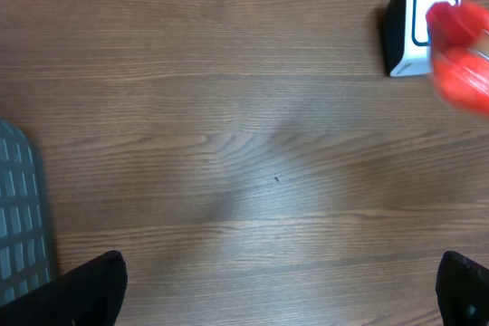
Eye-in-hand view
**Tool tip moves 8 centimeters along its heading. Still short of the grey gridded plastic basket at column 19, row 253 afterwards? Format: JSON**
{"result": true}

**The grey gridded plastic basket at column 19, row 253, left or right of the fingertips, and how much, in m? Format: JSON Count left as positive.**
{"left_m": 0.249}

